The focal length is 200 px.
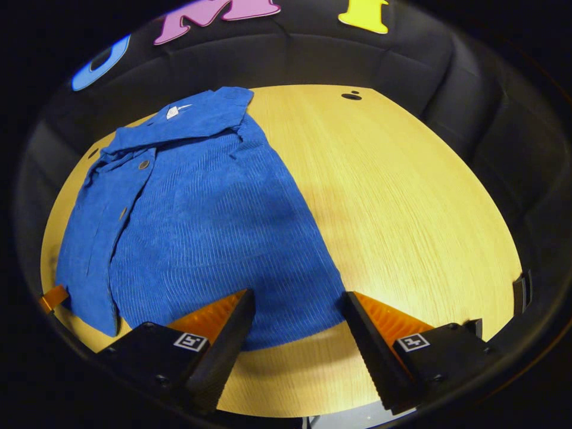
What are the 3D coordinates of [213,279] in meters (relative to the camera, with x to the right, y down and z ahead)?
(-0.062, 0.062, 0.144)

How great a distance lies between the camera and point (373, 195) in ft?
0.644

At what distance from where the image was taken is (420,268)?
0.143 m

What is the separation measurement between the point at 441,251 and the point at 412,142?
23.2 centimetres

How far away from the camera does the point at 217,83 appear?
1.380ft

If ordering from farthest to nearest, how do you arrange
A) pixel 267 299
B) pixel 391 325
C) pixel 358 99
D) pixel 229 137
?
pixel 358 99
pixel 229 137
pixel 267 299
pixel 391 325

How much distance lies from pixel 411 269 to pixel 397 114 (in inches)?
16.22

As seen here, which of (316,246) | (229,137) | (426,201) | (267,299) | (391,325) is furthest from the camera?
(229,137)

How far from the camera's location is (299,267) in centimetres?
15.0

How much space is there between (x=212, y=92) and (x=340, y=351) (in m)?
0.662

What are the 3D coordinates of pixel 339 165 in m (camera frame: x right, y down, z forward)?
(0.067, -0.071, 0.228)

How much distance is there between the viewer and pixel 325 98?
382 millimetres

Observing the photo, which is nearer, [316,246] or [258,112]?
[316,246]

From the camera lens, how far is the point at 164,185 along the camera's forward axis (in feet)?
0.686

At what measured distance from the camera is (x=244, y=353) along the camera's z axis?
4.39 inches

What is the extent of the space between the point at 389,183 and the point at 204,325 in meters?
0.244

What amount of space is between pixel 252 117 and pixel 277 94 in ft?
0.571

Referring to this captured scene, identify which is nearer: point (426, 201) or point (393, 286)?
point (393, 286)

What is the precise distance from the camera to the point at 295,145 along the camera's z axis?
25.8cm

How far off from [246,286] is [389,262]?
0.128m

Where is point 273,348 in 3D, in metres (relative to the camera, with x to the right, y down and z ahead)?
(-0.011, 0.118, 0.114)

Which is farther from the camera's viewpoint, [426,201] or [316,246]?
[426,201]

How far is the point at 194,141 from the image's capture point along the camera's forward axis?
10.55 inches
